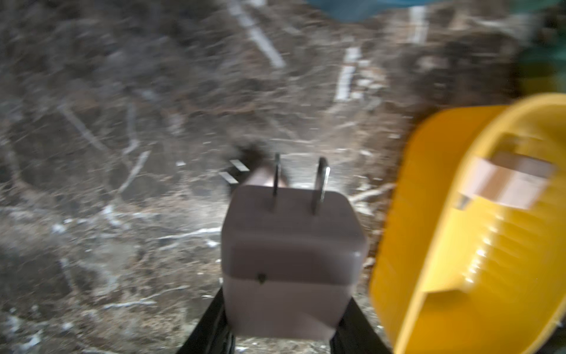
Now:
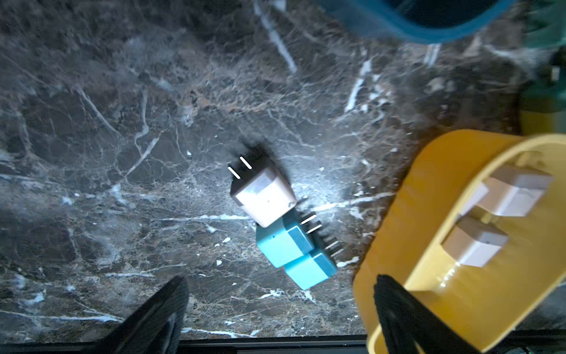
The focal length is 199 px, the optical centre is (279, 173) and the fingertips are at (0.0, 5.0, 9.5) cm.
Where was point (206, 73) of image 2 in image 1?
[190, 78]
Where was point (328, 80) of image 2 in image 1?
[315, 72]
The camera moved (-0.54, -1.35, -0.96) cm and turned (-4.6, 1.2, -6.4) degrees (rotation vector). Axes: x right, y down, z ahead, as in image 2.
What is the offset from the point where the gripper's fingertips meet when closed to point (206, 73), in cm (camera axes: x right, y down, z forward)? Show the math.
Same point in image 1: (190, 78)
Lens distortion: small
With the camera's turn undone = (190, 78) rotated by (4.6, -1.2, 6.4) degrees = (193, 46)
Disparity in y = 46 − 73 = -27 px
Pixels from centre = 46 − 173 = -127 px
Depth = (focal length × move down − pixels from centre × move ahead) ÷ disparity = (199 × (-1.35) − (-127) × (-0.96)) ÷ (-27) = (-268.65 − 121.92) ÷ (-27) = -390.57 ÷ (-27) = 14.5 cm
Right of the camera ≈ -5.3 cm
Down from the camera ≈ -6.8 cm
From the fingertips = (right, down, depth) − fingertips = (-5.3, -6.8, 14.5) − (0.0, 5.0, 9.5) = (-5.3, -11.8, 5.0) cm
Between the fingers? no
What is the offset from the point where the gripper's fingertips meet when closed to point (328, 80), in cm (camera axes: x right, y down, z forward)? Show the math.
Same point in image 1: (315, 72)
Lens distortion: small
With the camera's turn undone = (315, 72) rotated by (4.6, -1.2, 6.4) degrees = (325, 56)
Disparity in y = 56 − 80 = -24 px
Pixels from centre = 56 − 173 = -117 px
Depth = (focal length × move down − pixels from centre × move ahead) ÷ disparity = (199 × (-1.35) − (-117) × (-0.96)) ÷ (-24) = (-268.65 − 112.32) ÷ (-24) = -380.97 ÷ (-24) = 15.9 cm
Right of the camera ≈ 3.9 cm
Down from the camera ≈ -6.9 cm
From the fingertips = (right, down, depth) − fingertips = (3.9, -6.9, 15.9) − (0.0, 5.0, 9.5) = (3.9, -11.9, 6.4) cm
Between the fingers? no
